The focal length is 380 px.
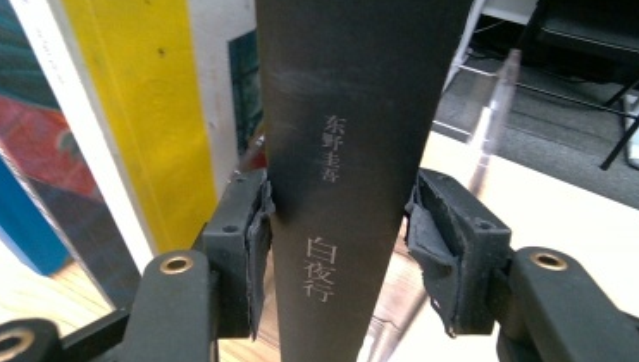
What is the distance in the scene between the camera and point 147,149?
123mm

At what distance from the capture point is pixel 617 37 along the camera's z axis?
3.811 feet

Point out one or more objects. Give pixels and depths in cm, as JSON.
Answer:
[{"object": "black book", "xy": [350, 93], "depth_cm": 7.3}, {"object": "yellow book", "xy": [147, 74], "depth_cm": 11.0}]

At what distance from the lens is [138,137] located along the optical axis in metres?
0.118

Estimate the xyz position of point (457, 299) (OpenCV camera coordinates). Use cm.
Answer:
(2.7, 2.3, 7.6)

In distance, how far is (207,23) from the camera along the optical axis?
12.0 centimetres

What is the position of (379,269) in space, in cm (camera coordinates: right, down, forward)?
(1.8, 2.6, 11.1)

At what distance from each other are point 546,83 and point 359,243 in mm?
1965

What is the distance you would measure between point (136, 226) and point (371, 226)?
9.2 cm

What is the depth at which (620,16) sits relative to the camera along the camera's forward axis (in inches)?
50.12

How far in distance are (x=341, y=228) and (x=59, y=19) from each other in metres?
0.083

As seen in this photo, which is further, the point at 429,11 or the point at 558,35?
the point at 558,35

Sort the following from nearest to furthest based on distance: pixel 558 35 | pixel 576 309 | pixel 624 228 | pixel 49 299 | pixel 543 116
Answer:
1. pixel 576 309
2. pixel 49 299
3. pixel 624 228
4. pixel 558 35
5. pixel 543 116

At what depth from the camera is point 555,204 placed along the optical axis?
0.315m

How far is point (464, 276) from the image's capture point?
74mm

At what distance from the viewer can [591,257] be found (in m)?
0.280

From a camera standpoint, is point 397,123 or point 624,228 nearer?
point 397,123

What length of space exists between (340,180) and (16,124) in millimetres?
118
